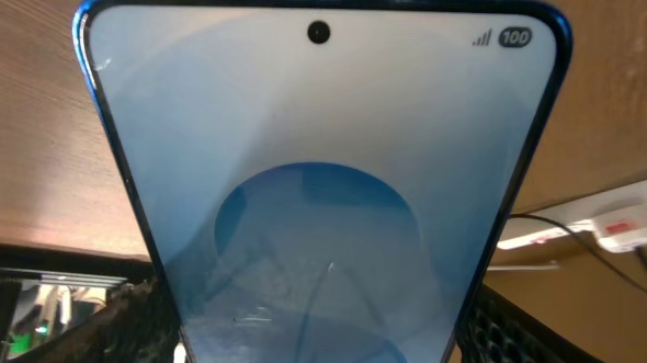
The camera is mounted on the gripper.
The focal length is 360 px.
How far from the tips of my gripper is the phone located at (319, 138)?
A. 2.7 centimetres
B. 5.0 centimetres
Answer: B.
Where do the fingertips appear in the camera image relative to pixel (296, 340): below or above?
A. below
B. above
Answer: B.
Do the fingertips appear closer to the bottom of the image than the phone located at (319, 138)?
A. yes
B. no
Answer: A.
